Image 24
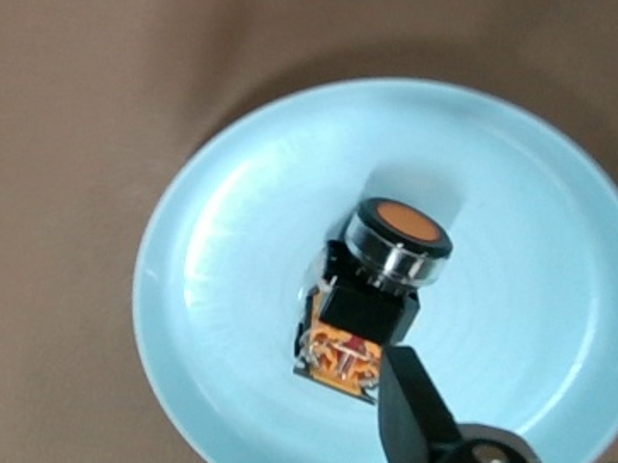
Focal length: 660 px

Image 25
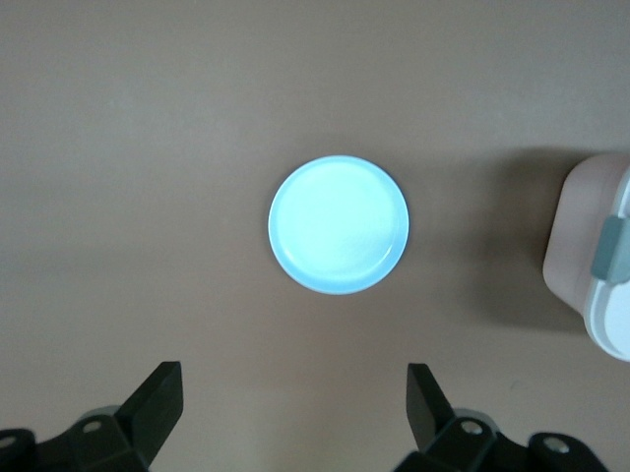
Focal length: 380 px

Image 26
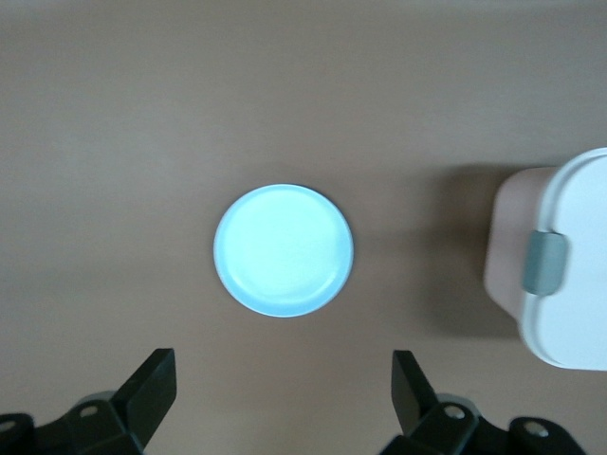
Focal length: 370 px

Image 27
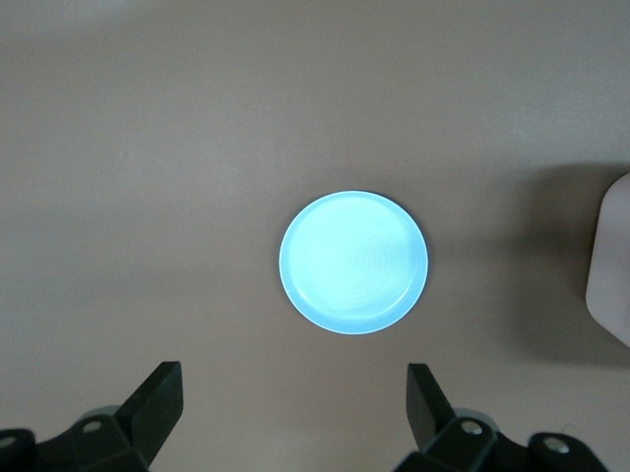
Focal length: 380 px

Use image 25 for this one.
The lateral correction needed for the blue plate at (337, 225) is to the right.
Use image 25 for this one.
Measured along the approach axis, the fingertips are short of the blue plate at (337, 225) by 36.0 cm.
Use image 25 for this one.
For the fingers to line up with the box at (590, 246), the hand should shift 30.9 cm right.
